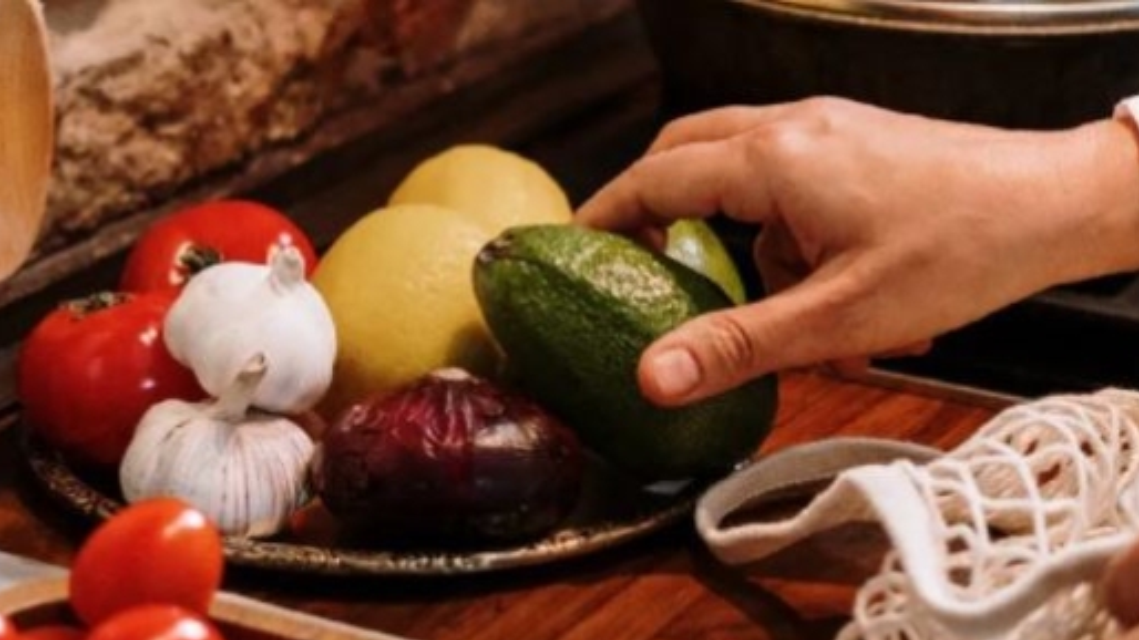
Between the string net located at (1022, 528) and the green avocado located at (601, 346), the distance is 15.7 cm.
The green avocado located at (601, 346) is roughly 6.5 cm across.
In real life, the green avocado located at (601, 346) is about 10.8 cm long.
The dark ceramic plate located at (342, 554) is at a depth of 107.9 cm.
